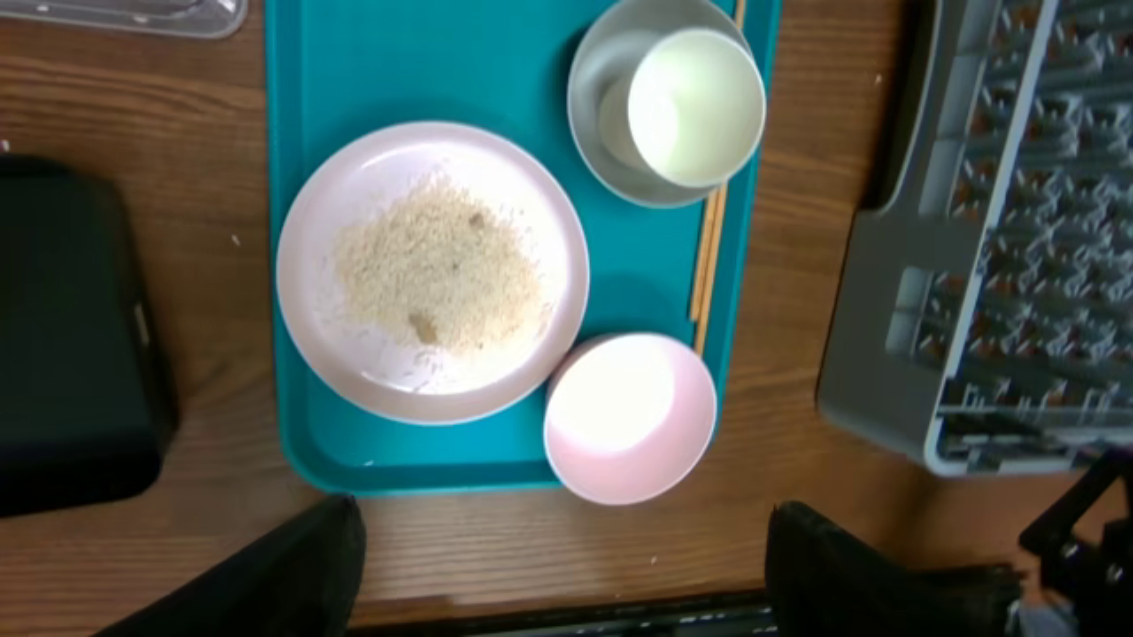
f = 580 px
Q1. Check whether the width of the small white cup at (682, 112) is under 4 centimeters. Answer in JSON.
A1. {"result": false}

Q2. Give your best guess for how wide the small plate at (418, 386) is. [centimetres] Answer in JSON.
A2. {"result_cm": 18.6}

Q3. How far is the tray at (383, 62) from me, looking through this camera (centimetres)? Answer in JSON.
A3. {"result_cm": 33.1}

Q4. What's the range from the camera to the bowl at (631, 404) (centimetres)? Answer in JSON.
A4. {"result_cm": 42.2}

